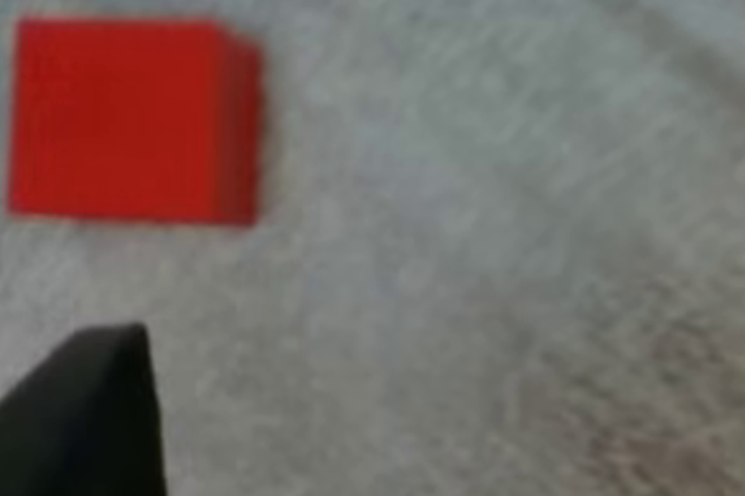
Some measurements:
gripper opening for the red cube: 49 mm
